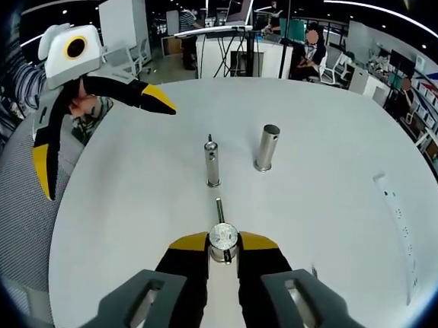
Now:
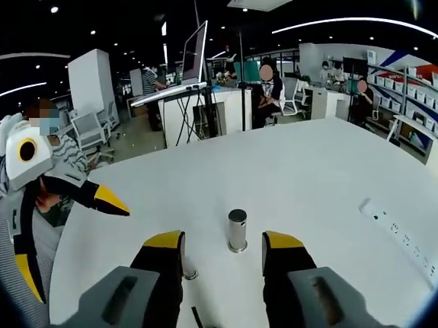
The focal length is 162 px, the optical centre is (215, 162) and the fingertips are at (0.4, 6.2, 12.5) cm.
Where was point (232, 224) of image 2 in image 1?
[266, 136]
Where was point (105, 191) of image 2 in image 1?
[154, 89]
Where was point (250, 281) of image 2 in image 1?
[268, 200]
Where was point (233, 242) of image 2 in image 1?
[259, 160]
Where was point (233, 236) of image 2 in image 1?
[261, 154]
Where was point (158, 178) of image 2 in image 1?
[195, 100]
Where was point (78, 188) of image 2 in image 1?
[125, 85]
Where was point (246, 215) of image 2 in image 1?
[279, 131]
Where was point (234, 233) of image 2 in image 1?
[263, 150]
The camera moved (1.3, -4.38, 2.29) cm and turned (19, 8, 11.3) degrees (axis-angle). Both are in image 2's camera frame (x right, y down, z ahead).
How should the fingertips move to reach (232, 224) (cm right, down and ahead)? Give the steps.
Match in image 1: (266, 136)
Lens distortion: too large to triangulate
Depth ≈ 15.9 cm
Right of the camera ≈ 1.8 cm
Down from the camera ≈ 6.5 cm
Offset = (right, down, depth) - fingertips = (1.8, 6.5, 15.9) - (0.4, 6.2, 12.5) = (1.4, 0.3, 3.4) cm
Between the fingers? no
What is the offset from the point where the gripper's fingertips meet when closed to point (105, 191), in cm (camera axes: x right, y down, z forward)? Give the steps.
Match in image 1: (154, 89)
Lens distortion: too large to triangulate
Depth ≈ 15.5 cm
Right of the camera ≈ -12.8 cm
Down from the camera ≈ 3.4 cm
Offset = (right, down, depth) - fingertips = (-12.8, 3.4, 15.5) - (0.4, 6.2, 12.5) = (-13.2, -2.8, 3.0) cm
Between the fingers? no
